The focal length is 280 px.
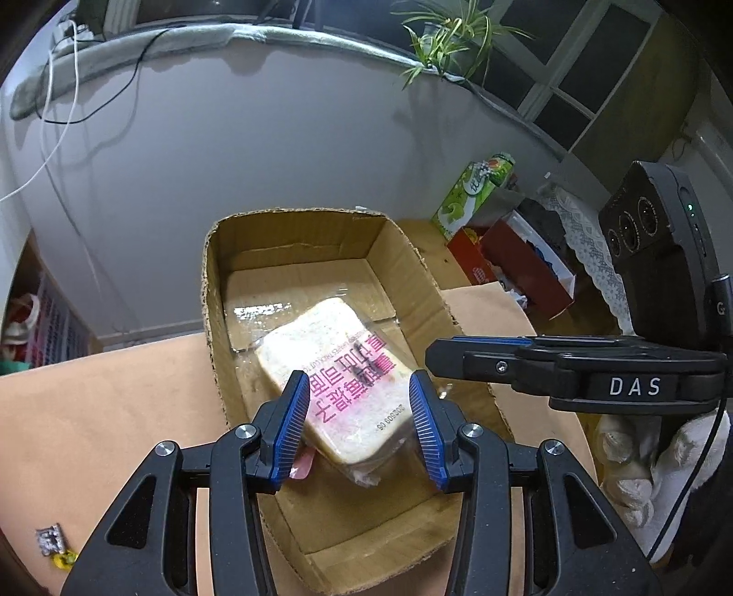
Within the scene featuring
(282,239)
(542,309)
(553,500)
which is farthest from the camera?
(542,309)

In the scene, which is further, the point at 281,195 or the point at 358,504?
the point at 281,195

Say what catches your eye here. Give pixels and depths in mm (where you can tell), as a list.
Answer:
- foil scrap [50,541]
- red box [527,266]: 653 mm
- tan cloth [91,403]
- green carton [472,192]: 700 mm
- open cardboard box [215,298]

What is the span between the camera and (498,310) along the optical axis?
0.335 meters

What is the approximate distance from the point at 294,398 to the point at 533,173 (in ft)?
3.553

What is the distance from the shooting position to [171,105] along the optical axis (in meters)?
0.282

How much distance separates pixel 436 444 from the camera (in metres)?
0.074

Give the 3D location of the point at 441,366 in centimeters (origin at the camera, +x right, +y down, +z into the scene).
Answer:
(3.8, 2.9, 12.4)

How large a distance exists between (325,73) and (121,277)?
640 millimetres

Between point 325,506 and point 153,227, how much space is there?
59.3 cm

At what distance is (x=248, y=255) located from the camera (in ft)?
0.744

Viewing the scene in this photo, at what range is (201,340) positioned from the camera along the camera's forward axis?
0.641 feet

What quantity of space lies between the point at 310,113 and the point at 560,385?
20.78 inches

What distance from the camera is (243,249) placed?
22.1 centimetres

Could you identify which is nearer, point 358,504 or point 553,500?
point 553,500

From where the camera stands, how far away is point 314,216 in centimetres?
22.6

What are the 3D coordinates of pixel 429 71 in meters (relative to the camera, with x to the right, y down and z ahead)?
(0.137, -0.455, 0.392)

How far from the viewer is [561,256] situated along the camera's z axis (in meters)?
0.745
